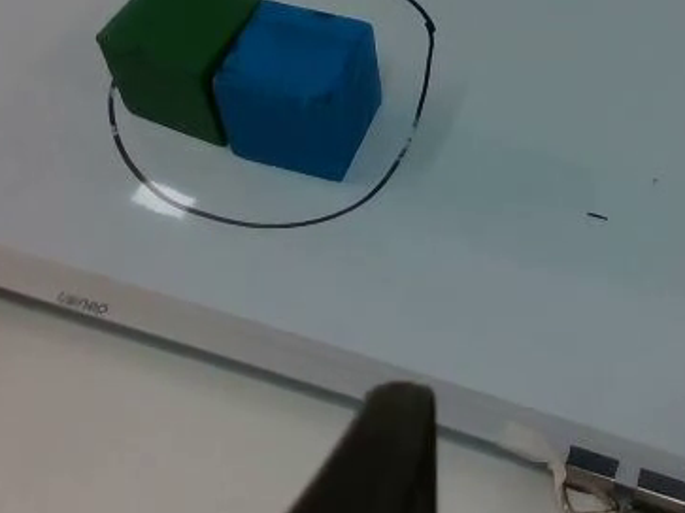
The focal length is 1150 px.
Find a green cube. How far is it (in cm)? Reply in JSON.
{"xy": [167, 44], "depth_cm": 46.9}
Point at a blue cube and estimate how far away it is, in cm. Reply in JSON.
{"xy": [295, 82], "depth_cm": 45.3}
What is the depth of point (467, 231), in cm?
47.0
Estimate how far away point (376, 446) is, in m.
0.100
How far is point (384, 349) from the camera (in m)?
0.435
